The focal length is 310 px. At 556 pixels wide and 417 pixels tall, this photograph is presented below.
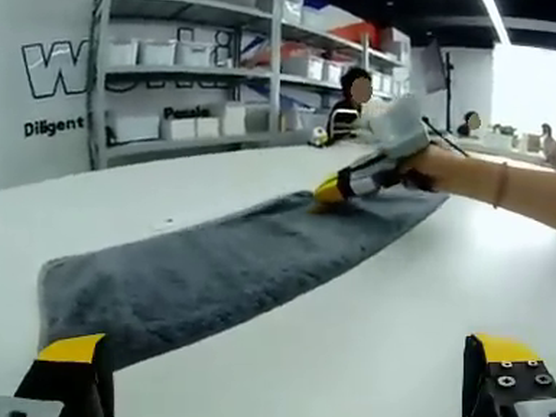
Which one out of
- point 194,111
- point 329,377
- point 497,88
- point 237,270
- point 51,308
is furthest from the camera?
point 497,88

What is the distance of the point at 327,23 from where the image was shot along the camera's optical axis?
3.825 metres

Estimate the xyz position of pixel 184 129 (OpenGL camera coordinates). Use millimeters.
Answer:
(-770, 648, -2368)

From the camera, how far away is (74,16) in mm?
1708

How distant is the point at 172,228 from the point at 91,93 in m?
2.292

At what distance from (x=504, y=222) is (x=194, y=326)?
0.518 meters

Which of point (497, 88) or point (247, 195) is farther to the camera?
point (497, 88)

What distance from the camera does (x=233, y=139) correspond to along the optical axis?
101.83 inches

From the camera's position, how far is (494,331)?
0.190 meters

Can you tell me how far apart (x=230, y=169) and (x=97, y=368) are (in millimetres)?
764

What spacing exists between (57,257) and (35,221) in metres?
0.191

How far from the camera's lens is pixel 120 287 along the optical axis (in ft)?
0.773

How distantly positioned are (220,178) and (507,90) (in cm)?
602.5

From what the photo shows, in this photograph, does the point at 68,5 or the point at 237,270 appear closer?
the point at 237,270

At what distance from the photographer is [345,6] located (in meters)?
3.867

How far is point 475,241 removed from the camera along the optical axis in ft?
1.193

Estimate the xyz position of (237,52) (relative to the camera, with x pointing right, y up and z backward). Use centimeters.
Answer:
(-43.0, 162.5, -288.8)

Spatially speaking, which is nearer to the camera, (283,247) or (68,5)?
(283,247)

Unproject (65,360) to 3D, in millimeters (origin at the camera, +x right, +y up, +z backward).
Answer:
(-73, -51, -76)

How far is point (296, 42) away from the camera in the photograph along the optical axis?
336.9cm

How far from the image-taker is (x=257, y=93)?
3.171 metres

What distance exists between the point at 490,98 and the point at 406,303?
621.7 centimetres

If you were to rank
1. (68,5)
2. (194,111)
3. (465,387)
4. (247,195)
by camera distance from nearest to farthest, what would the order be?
(465,387) < (247,195) < (68,5) < (194,111)
